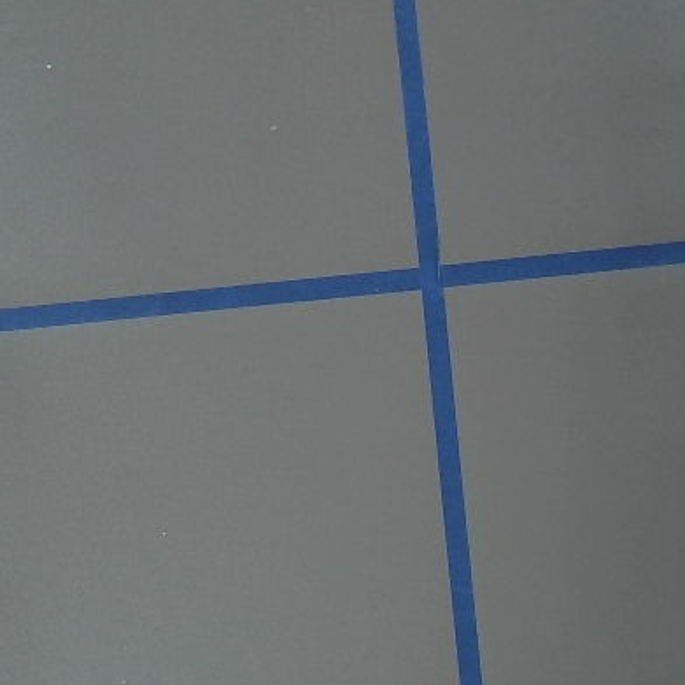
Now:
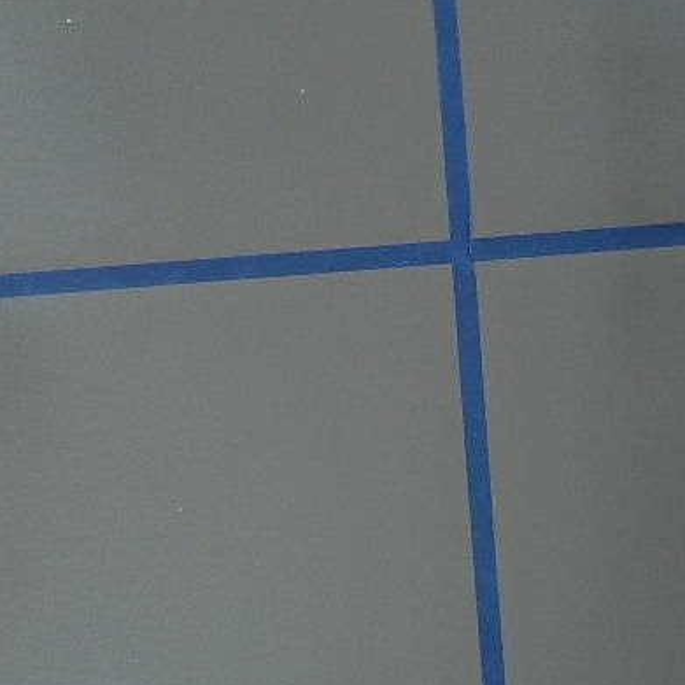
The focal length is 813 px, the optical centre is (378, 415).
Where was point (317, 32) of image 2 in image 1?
[287, 71]
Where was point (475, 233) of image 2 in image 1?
[443, 260]
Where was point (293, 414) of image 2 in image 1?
[272, 438]
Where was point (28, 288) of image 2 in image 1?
[14, 322]
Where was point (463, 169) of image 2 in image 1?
[430, 199]
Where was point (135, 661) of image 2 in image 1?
[123, 682]
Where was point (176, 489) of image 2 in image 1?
[159, 514]
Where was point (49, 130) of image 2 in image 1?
[32, 171]
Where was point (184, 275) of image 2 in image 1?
[164, 307]
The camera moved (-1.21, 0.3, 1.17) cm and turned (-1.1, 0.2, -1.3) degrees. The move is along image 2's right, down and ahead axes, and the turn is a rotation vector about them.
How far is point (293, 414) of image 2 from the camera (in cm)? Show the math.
Match in image 1: (272, 438)
Lens distortion: small
With the camera's turn undone = (272, 438) rotated by (1.1, -0.2, 1.3) degrees = (269, 420)
Parallax in x = 269 − 293 = -24 px
Pixels from centre = 269 − 378 = -109 px
Depth = (focal length × move right − pixels from centre × move ahead) / parallax = (813 × (-1.21) − (-109) × 1.17) / (-24) = (-983.73 − (-127.53)) / (-24) = -856.2 / (-24) = 35.7 cm
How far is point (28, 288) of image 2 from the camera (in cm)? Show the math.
Match in image 1: (14, 322)
Lens distortion: small
With the camera's turn undone = (14, 322) rotated by (1.1, -0.2, 1.3) degrees = (12, 298)
Parallax in x = 12 − 28 = -16 px
Pixels from centre = 12 − 378 = -366 px
Depth = (focal length × move right − pixels from centre × move ahead) / parallax = (813 × (-1.21) − (-366) × 1.17) / (-16) = (-983.73 − (-428.22)) / (-16) = -555.51 / (-16) = 34.7 cm
